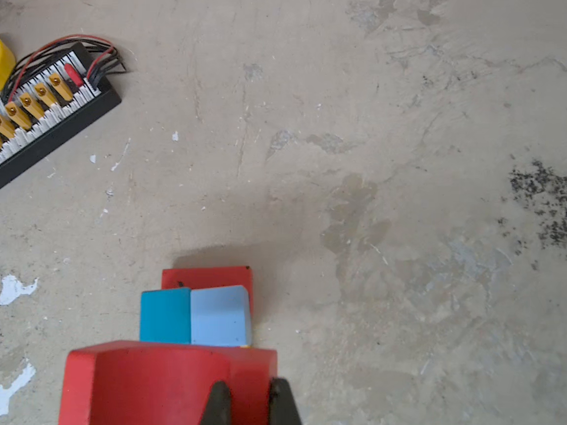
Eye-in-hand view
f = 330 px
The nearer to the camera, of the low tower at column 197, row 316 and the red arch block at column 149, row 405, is the red arch block.
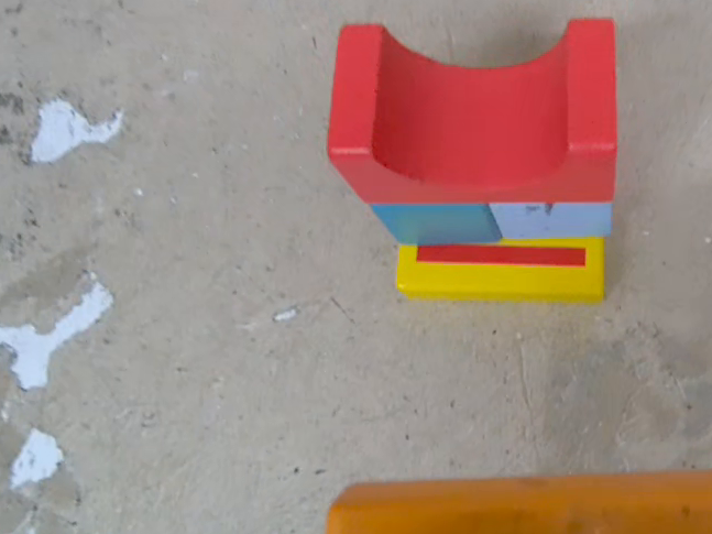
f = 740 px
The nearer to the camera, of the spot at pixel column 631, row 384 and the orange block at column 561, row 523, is the orange block at column 561, row 523.
